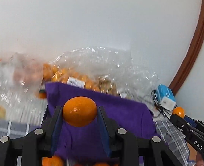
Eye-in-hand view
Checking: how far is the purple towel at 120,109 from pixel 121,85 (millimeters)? roughly 94 millimeters
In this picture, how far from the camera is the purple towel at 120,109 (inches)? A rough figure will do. Roughly 15 inches from the viewpoint.
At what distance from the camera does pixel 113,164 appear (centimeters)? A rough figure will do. Somewhere near 21 centimeters.
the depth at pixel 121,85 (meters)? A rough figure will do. Around 0.44 meters.
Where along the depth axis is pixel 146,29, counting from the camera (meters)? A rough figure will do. It's roughly 0.45 meters from the lens.
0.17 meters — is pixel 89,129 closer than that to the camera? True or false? False.
